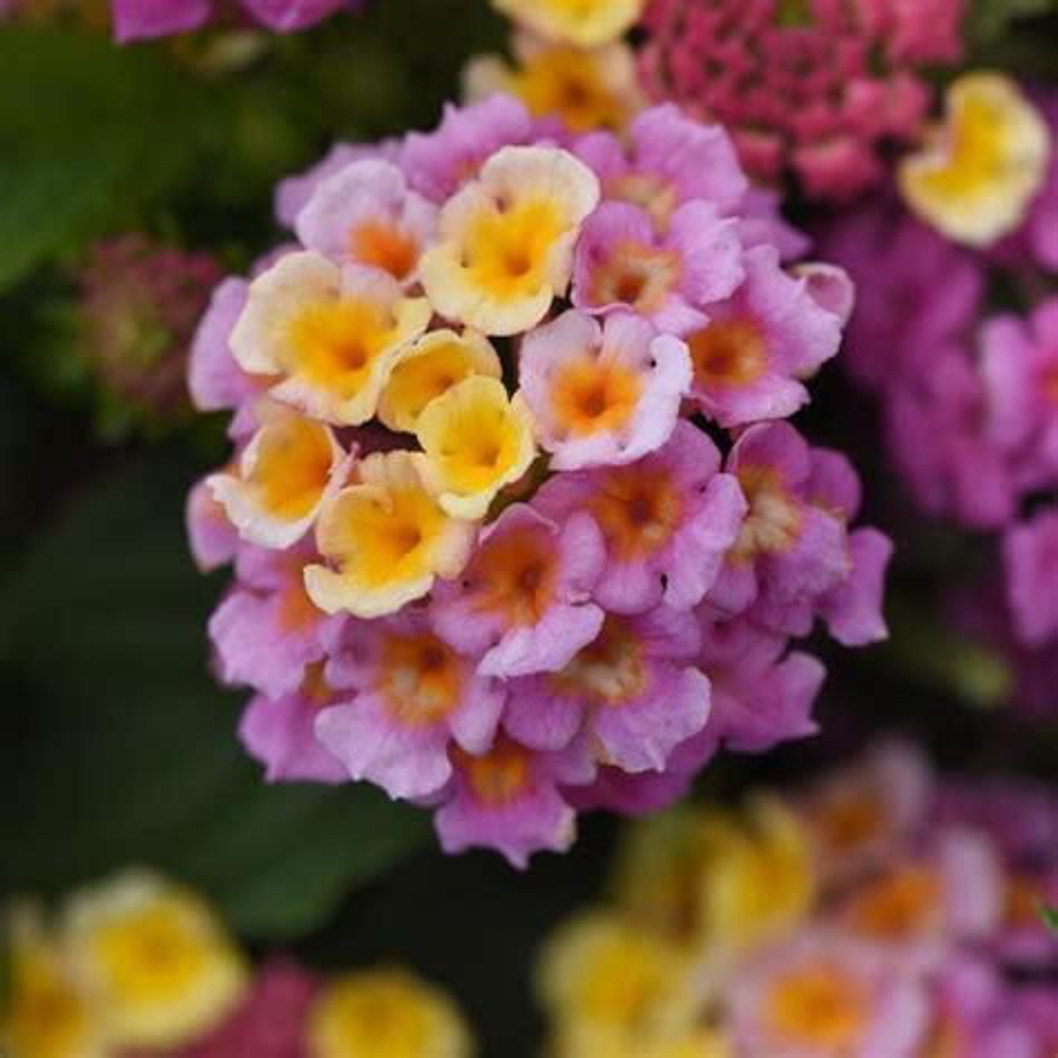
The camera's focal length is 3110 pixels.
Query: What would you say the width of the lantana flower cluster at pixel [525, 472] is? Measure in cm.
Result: Roughly 3 centimeters
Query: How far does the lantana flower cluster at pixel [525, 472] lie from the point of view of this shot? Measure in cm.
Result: Roughly 14 centimeters
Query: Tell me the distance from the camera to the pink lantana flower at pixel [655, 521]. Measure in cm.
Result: Roughly 14 centimeters
